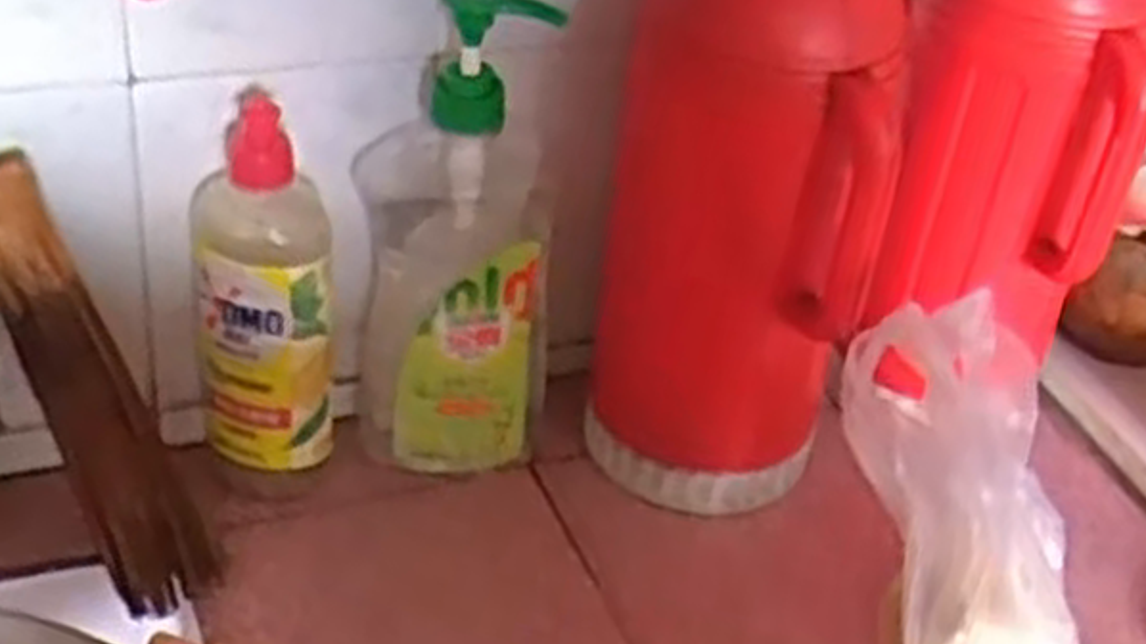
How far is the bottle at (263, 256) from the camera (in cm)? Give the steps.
Opposite edges: (258, 86), (265, 474)
Real span ≈ 20.0 cm
Span in pixels = sqrt((265 - 258)^2 + (474 - 86)^2) = 388 px
Focal length ≈ 1490 px
Depth = focal length * real span / span in pixels = 1490 * 20.0 / 388 = 76.8 cm
